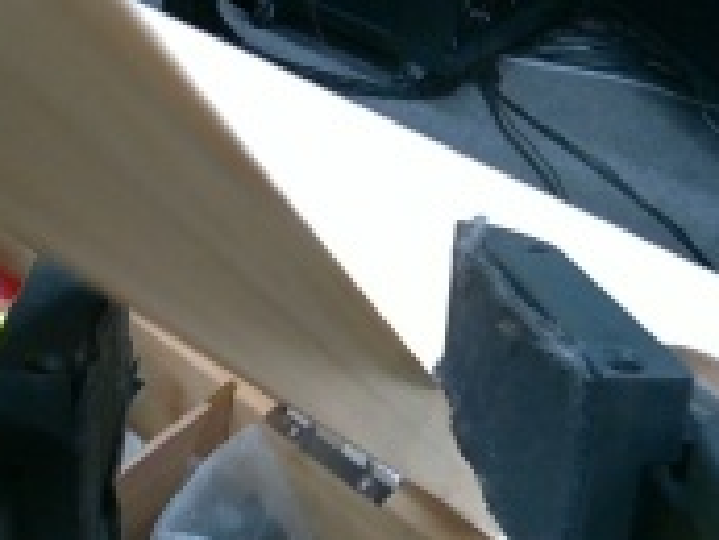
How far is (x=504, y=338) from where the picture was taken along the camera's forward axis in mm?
88

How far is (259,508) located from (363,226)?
24.3 cm

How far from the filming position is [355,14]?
188.2 cm

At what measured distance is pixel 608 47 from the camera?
7.318 ft

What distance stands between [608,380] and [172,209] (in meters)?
0.036

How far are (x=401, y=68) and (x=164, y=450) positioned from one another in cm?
176.5

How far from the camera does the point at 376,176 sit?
0.488m

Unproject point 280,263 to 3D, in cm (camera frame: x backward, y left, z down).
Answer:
(-7.8, 0.7, -0.1)

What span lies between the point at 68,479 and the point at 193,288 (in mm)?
18

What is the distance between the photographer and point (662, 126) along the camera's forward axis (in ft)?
6.512

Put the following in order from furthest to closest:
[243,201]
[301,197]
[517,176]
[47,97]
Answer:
[517,176]
[301,197]
[243,201]
[47,97]

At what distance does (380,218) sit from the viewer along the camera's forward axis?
459mm

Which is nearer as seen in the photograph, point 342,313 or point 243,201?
point 243,201

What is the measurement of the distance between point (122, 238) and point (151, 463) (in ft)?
0.598

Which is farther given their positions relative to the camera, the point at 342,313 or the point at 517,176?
the point at 517,176

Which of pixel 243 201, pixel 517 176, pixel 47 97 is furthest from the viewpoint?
pixel 517 176

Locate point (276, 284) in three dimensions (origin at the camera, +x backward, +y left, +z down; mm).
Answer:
(-79, 7, 1)

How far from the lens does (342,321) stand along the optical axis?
0.305 ft

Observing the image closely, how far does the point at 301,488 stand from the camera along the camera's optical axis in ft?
0.809

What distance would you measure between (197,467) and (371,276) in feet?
0.618

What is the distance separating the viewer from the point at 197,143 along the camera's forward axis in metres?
0.061

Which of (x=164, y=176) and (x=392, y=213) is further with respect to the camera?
(x=392, y=213)

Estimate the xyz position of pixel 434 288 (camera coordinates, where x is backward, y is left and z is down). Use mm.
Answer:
(-422, -32, 8)
